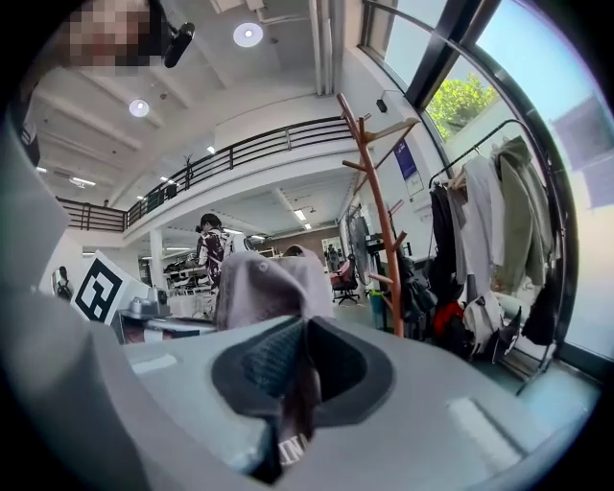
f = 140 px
What's the length of the vector from the spot at pixel [376, 319] to the spot at pixel [414, 193]? (Unit: centimeters) Return JSON.

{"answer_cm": 169}

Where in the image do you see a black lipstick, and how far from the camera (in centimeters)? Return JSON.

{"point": null, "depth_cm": null}

Between the rack at [380, 205] and the spot at pixel [297, 160], which is nearer the lens? Return JSON.

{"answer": "rack at [380, 205]"}

Give me the depth of the spot at pixel [339, 115]. (Unit: centimeters) Return JSON.

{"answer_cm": 249}

